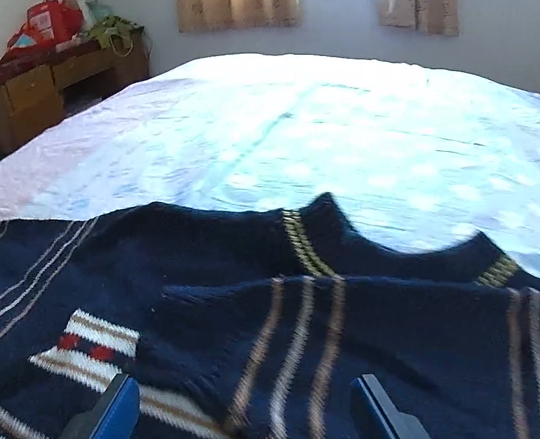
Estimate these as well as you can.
> Which is further into the scene, the surface at column 357, row 368 or the surface at column 113, row 256?
the surface at column 113, row 256
> Find how much deeper the bed at column 354, row 131 is than the small navy knit sweater at column 180, row 292 in this image.
245 mm
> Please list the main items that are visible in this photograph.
Navy striped sweater, pale bed covering, curtains, wooden furniture, red item
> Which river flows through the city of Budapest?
The Danube flows through Budapest.
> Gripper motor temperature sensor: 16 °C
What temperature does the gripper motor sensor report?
16 °C
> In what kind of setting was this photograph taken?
The photograph was taken indoors, in what appears to be a bedroom.
> Next: depth of the surface at column 233, row 62 minus depth of the surface at column 30, row 328.
843 mm
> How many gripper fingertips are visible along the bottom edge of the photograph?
Two fingertips
> Estimate the real-world distance between the bed at column 354, row 131 and the small navy knit sweater at column 180, row 292.
341 mm
